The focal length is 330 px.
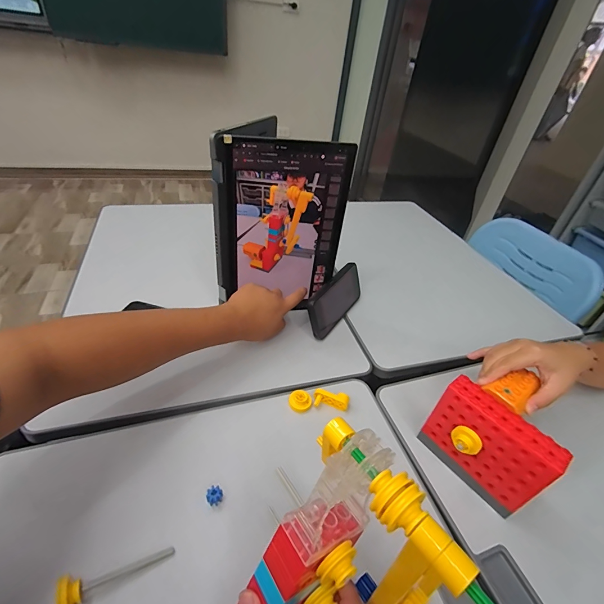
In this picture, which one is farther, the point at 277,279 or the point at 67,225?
the point at 67,225

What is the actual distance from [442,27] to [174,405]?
67.52 inches

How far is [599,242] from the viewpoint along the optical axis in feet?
4.76

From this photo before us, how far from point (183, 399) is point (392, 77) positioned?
2650mm

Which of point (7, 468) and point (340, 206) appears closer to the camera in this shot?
point (7, 468)

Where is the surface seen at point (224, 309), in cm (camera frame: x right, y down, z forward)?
(-11.4, 1.0, 49.0)

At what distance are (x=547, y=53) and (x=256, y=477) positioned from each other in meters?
1.61

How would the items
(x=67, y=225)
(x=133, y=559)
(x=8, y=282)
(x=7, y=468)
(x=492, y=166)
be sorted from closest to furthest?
(x=133, y=559) → (x=7, y=468) → (x=492, y=166) → (x=8, y=282) → (x=67, y=225)

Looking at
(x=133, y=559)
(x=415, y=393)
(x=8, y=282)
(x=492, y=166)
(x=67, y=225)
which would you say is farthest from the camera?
(x=67, y=225)

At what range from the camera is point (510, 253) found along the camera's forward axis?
1.02 m

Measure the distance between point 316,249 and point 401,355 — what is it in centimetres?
27.7

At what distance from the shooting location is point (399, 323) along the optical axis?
728 mm

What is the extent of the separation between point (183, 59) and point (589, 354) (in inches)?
111.51

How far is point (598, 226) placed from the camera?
1.46 m

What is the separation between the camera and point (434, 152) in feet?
5.73

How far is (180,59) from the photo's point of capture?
2.32m

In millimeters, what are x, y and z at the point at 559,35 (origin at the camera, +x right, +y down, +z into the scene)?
(865, -895, 1119)

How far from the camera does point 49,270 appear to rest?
5.500ft

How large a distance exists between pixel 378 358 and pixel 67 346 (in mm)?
494

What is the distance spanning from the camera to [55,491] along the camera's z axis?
0.37 m

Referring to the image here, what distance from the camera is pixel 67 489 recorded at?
0.37 m

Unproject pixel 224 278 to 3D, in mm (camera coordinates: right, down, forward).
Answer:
(-134, -41, 574)
